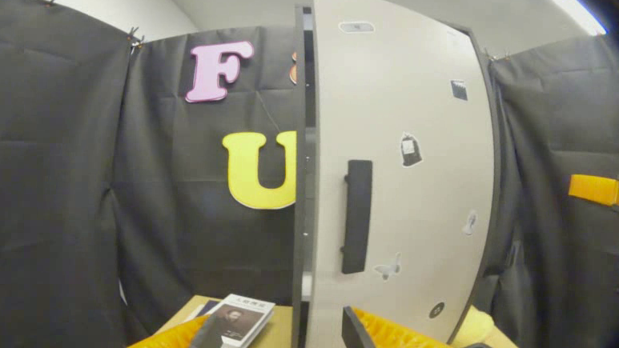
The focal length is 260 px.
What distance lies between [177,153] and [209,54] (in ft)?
1.800

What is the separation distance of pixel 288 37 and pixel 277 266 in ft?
3.805

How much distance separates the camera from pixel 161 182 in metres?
0.912

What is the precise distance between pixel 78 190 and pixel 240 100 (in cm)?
78.9

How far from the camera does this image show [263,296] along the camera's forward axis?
3.042 feet

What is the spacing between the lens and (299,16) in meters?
0.429

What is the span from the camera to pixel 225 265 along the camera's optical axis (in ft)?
3.018

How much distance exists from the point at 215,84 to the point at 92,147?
0.613 meters

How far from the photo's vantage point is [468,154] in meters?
0.372

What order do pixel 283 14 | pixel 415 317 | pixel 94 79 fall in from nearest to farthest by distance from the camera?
pixel 415 317 < pixel 94 79 < pixel 283 14

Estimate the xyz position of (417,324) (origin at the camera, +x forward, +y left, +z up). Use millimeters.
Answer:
(375, -218, -314)

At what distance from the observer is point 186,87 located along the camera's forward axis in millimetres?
988

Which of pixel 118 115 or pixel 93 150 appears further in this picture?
pixel 118 115

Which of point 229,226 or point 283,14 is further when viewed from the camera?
point 283,14

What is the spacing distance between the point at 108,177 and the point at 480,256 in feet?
4.248

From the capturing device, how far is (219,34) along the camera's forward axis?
40.51 inches

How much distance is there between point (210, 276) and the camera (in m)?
0.917

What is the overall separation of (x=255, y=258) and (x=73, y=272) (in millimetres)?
757

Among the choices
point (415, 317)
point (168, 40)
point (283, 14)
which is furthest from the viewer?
point (283, 14)

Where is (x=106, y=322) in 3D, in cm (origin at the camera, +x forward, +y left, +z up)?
(62.8, 82.8, -69.3)

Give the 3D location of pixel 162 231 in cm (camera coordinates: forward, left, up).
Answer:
(89.6, 60.0, -26.3)

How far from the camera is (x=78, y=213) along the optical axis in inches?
26.22
